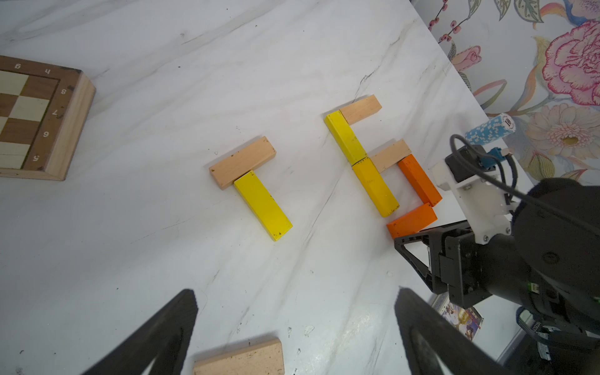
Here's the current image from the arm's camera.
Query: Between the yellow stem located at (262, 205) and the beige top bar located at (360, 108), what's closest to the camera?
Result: the yellow stem
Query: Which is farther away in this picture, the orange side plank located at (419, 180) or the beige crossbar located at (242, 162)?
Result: the orange side plank
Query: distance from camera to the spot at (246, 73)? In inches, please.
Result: 13.7 inches
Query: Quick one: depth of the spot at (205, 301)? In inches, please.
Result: 9.2 inches
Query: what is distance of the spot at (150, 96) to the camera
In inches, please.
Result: 11.4 inches
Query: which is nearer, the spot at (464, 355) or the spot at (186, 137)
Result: the spot at (464, 355)
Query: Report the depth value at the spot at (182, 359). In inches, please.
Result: 3.4 inches
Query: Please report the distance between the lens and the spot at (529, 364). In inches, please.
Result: 12.6 inches
